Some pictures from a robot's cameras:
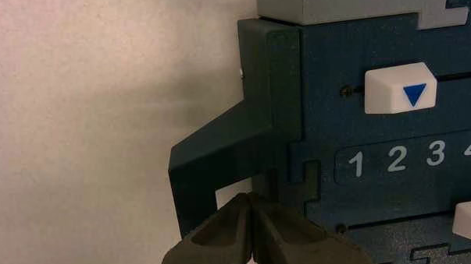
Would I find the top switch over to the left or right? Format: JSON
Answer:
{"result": "right"}
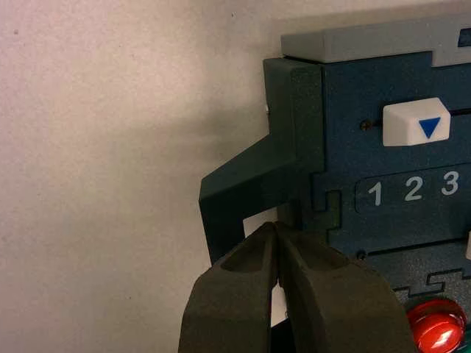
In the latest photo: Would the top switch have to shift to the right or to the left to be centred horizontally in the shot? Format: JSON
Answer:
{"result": "left"}
